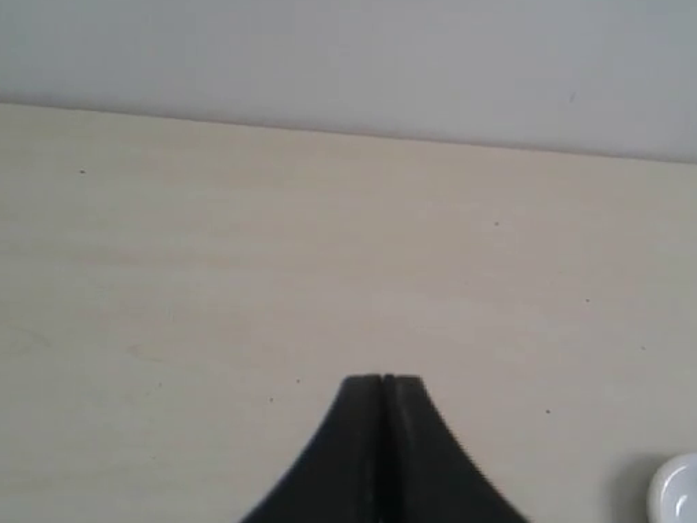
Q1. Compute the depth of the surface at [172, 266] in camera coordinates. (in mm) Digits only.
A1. 355

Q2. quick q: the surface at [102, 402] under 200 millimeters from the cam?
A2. no

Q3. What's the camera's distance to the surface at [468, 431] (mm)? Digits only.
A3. 330

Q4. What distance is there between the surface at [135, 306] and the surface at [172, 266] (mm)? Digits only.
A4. 28

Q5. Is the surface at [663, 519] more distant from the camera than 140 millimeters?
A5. yes

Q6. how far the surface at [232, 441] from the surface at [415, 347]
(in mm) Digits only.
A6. 102

